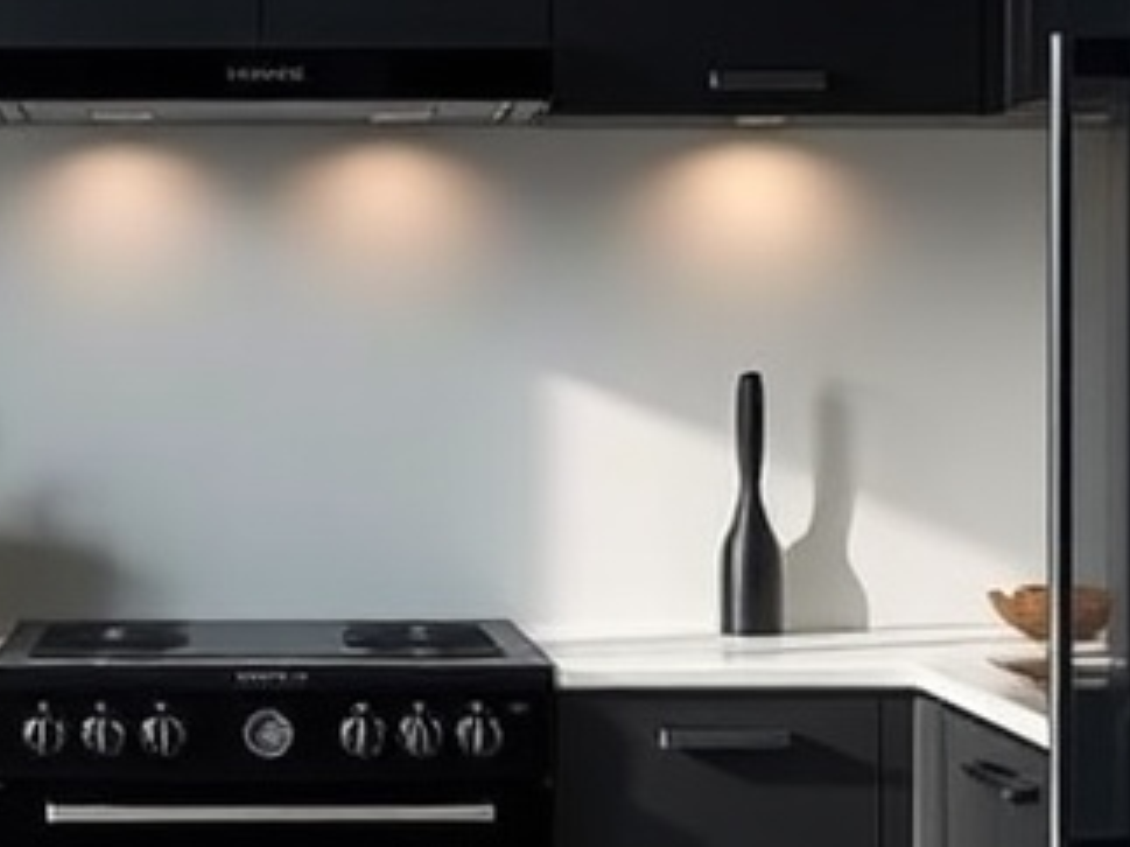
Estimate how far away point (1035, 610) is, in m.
5.090
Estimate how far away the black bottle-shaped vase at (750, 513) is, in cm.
525.0
